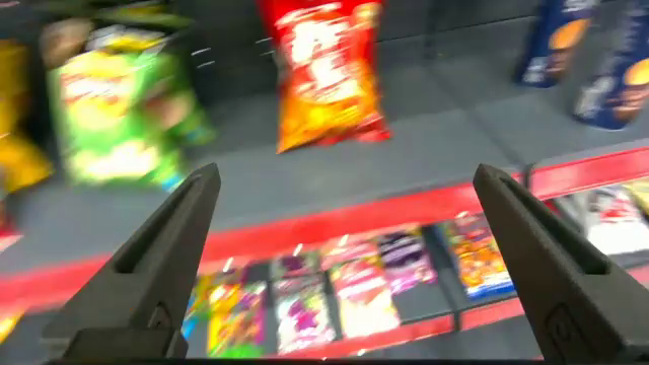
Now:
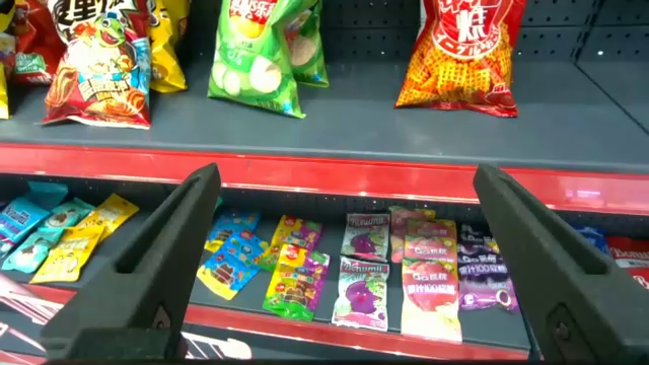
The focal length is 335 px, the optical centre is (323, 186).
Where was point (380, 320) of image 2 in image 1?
[327, 331]
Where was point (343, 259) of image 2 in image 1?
[276, 282]
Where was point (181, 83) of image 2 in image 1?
[40, 174]
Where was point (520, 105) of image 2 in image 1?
[393, 123]
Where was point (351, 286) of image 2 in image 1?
[292, 307]
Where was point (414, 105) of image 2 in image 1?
[299, 146]
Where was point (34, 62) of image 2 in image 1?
out of view
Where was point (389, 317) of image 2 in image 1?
[335, 325]
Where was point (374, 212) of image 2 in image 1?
hidden
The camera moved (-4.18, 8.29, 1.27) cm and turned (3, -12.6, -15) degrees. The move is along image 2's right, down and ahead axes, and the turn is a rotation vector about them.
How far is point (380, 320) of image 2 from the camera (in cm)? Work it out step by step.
In image 1: (327, 331)
Lens distortion: small
With the camera's turn undone = (327, 331) rotated by (-3, 12.6, 15) degrees = (360, 360)
Parallax in y = 360 − 320 = 40 px
Pixels from centre = 360 − 186 = 174 px
Depth = (focal length × move down − pixels from centre × move ahead) ÷ parallax = (335 × 8.29 − 174 × 1.27) ÷ 40 = (2777.15 − 220.98) ÷ 40 = 2556.17 ÷ 40 = 63.9 cm
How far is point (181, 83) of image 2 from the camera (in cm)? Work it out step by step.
In image 1: (40, 174)
Lens distortion: small
With the camera's turn undone = (40, 174) rotated by (-3, 12.6, 15) degrees = (157, 138)
Parallax in y = 138 − 83 = 55 px
Pixels from centre = 138 − 186 = -48 px
Depth = (focal length × move down − pixels from centre × move ahead) ÷ parallax = (335 × 8.29 − (-48) × 1.27) ÷ 55 = (2777.15 − (-60.96)) ÷ 55 = 2838.11 ÷ 55 = 51.6 cm
